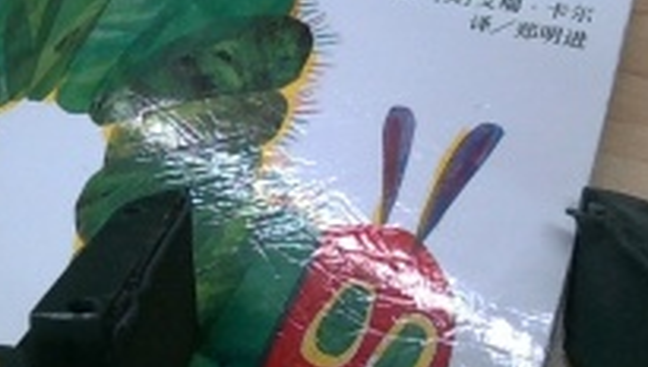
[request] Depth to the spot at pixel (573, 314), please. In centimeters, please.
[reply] 8.9 cm from the camera.
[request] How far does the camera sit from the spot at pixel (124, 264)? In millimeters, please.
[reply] Somewhere near 74 mm.
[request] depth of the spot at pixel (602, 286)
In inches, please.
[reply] The camera is 3.2 in from the spot at pixel (602, 286).
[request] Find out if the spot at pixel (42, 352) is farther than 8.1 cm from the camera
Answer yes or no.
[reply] No
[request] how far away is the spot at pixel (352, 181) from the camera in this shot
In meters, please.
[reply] It's about 0.112 m away.
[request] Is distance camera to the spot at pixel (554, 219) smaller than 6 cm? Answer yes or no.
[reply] No
